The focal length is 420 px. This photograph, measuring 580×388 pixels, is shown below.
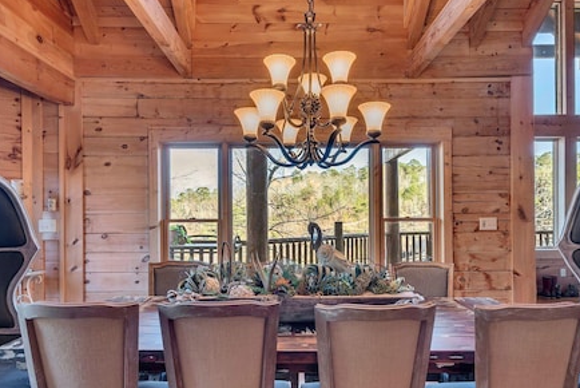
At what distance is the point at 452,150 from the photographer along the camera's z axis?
4.22 m

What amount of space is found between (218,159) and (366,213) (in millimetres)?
1615

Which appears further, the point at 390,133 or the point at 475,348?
the point at 390,133

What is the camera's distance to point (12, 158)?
3.97m

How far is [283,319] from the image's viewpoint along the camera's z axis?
2.20 m

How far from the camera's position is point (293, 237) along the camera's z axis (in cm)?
443

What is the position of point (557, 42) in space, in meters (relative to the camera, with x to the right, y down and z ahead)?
(3.06, -1.72, 4.85)

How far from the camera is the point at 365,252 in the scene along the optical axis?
4290 mm

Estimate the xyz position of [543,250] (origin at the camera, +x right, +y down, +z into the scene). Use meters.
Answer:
(2.98, 0.68, 4.87)

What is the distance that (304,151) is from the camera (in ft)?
8.61

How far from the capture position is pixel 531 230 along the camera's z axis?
415cm

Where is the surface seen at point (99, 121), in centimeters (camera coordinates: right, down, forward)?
(-189, -71, 422)

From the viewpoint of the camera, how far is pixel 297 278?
7.73 ft

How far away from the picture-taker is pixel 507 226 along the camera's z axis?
13.7 feet

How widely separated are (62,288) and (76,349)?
287 cm

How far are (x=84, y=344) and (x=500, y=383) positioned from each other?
1626 mm

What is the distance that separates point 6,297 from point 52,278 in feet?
5.04

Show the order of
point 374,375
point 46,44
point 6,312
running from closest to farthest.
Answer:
point 374,375
point 6,312
point 46,44

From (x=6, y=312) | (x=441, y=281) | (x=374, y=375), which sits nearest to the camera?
(x=374, y=375)

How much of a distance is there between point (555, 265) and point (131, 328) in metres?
4.94

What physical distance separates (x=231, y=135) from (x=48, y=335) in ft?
9.38

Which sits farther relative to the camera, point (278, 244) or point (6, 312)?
point (278, 244)

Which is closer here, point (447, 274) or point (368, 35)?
point (447, 274)
